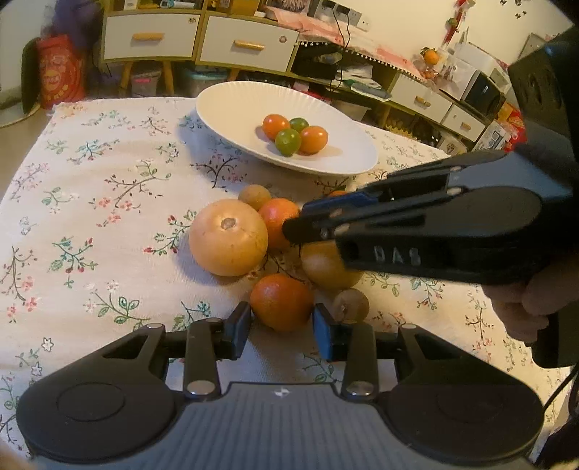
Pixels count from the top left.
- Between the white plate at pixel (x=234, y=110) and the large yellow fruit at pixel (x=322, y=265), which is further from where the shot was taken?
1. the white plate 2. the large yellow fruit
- 1
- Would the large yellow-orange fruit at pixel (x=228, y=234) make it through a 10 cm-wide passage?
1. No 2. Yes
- 2
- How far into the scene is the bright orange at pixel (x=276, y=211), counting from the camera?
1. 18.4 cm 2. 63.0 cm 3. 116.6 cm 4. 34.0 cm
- 1
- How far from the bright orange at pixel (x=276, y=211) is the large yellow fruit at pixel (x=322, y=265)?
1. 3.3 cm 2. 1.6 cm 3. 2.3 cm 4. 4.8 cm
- 4
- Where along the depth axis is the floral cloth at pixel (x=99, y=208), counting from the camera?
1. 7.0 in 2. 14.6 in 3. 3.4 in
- 1
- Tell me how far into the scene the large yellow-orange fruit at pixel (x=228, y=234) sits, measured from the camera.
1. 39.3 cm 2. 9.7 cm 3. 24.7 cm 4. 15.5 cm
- 4
